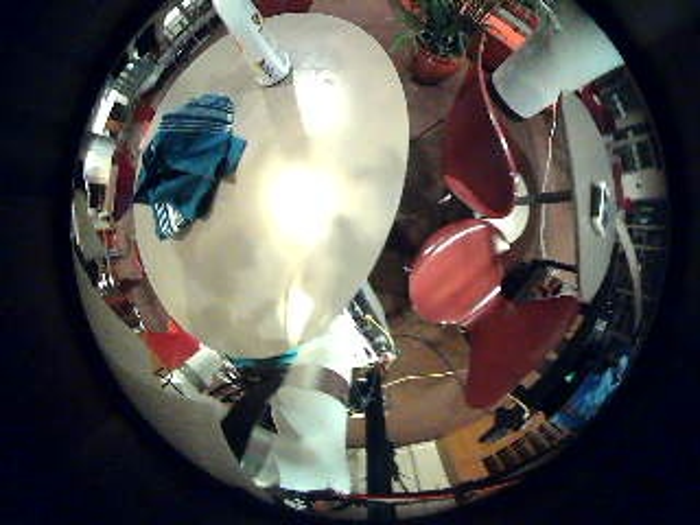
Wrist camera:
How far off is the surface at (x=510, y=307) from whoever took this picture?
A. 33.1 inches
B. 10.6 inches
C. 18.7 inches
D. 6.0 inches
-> C.
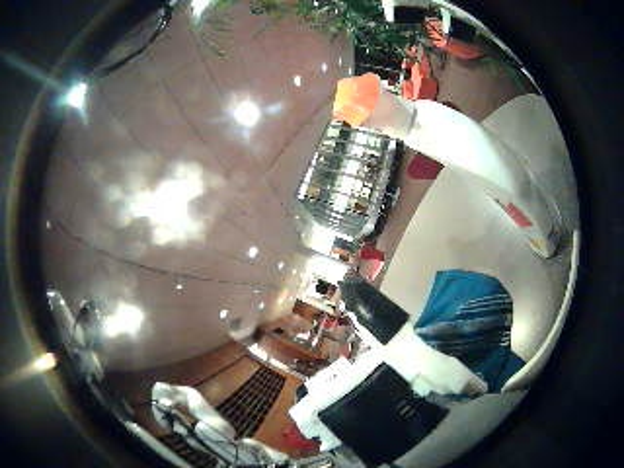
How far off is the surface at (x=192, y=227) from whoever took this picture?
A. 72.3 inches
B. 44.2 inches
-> A.
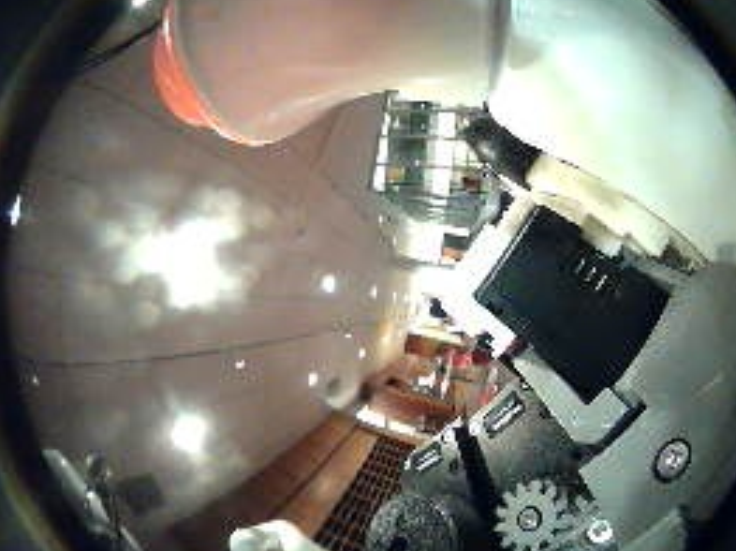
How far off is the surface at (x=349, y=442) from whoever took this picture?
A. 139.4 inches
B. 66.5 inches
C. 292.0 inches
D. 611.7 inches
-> A.
